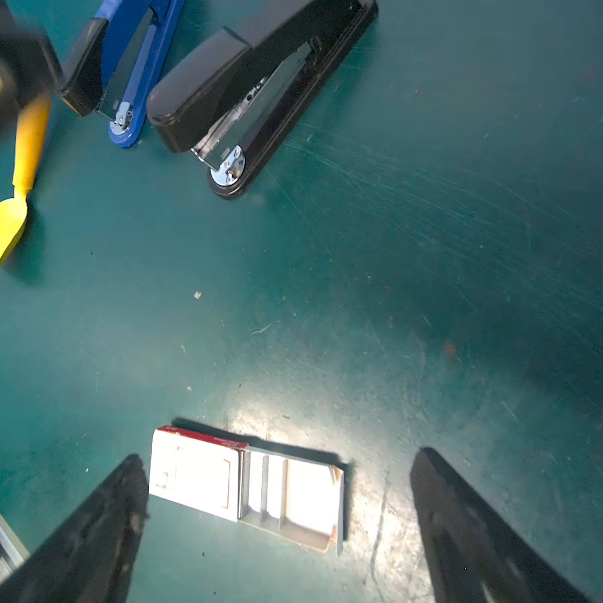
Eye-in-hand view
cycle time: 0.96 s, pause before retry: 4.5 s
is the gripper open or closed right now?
the gripper is open, with a wide gap between its fingers.
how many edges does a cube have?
12 edges
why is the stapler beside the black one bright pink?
it's not pink, it's blue with a black end.
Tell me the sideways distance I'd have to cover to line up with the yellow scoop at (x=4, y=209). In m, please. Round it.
0.29m to the left.
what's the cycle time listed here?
the cycle time is 0.96 s.
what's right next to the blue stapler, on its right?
a black stapler is right next to it.
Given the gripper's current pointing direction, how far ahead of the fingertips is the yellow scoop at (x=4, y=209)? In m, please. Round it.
0.30m.
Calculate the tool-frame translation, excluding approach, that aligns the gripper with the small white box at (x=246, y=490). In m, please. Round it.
0.01m to the left, then 0.12m down.
